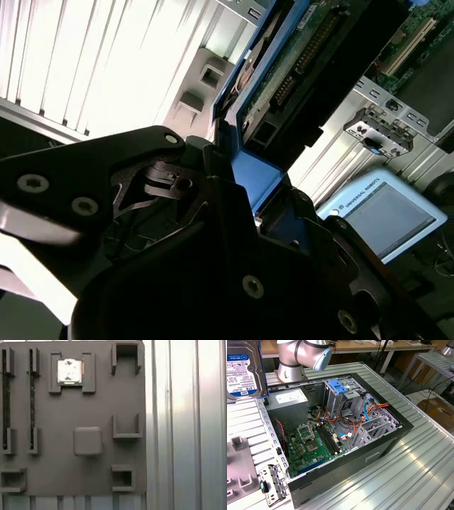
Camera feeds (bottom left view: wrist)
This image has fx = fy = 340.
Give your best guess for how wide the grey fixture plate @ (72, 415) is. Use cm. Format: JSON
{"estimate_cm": 19.6}
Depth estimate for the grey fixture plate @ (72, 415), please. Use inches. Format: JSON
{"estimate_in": 18.6}
